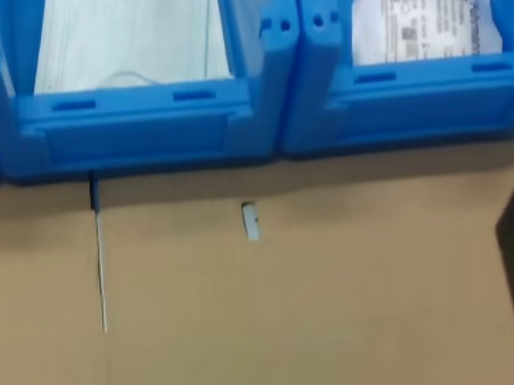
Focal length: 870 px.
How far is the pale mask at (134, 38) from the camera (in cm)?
49.0
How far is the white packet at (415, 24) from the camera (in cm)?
50.0
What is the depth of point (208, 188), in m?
0.478
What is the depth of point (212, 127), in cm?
44.5
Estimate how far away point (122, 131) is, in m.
0.438
